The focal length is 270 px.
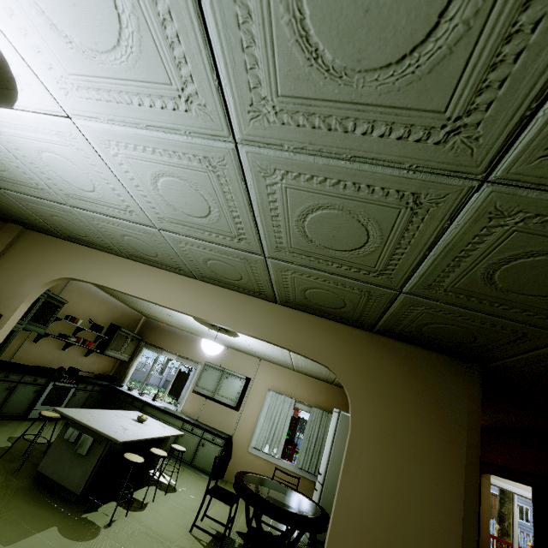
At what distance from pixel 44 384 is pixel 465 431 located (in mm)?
6927

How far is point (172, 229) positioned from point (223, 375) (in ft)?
18.8

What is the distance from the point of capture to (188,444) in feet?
20.6

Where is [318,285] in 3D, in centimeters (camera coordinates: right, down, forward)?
(36, 9, 223)

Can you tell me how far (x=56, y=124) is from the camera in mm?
1580

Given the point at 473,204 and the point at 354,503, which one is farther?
the point at 354,503

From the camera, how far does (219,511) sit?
4668 mm

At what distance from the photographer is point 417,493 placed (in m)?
2.15

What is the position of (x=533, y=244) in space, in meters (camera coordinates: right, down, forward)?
(1.10, -0.13, 1.16)

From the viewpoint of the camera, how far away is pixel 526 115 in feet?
2.57

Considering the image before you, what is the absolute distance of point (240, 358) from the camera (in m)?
7.62

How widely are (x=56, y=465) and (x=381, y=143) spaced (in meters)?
5.00

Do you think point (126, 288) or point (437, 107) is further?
point (126, 288)

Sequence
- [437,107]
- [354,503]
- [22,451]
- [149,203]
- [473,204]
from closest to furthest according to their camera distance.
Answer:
[437,107] < [473,204] < [149,203] < [354,503] < [22,451]

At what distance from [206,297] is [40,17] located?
2437 millimetres

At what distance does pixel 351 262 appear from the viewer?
1764 millimetres

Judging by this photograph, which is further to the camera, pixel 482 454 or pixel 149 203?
pixel 482 454

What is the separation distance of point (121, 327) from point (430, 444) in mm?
7255

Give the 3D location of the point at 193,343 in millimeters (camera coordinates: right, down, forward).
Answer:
(-2325, 2027, 7957)

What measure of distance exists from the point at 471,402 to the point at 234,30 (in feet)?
10.00

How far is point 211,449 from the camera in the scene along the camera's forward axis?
6.20 m

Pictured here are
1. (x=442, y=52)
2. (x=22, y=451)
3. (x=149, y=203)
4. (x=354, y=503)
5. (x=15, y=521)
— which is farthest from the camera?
(x=22, y=451)

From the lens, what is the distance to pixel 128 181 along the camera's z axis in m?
1.85
